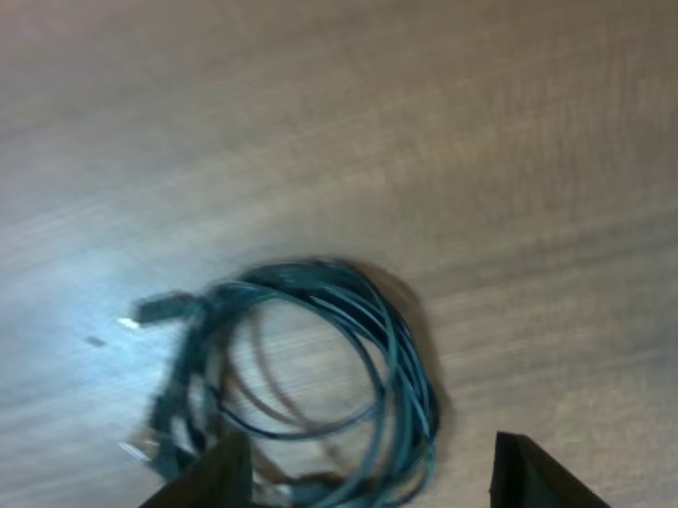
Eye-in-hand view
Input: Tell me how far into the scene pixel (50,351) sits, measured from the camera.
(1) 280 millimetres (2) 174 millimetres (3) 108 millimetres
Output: 1
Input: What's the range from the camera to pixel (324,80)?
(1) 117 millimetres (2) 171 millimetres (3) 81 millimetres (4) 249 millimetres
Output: 4
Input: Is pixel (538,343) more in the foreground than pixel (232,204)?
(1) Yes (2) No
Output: 1
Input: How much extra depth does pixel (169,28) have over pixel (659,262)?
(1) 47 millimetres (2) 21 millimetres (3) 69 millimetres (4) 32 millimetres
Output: 3
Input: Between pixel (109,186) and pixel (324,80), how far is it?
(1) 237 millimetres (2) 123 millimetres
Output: 2
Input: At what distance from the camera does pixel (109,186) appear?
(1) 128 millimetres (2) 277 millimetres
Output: 2
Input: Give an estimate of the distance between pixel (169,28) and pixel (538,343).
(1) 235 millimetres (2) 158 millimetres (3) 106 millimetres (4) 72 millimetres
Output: 1
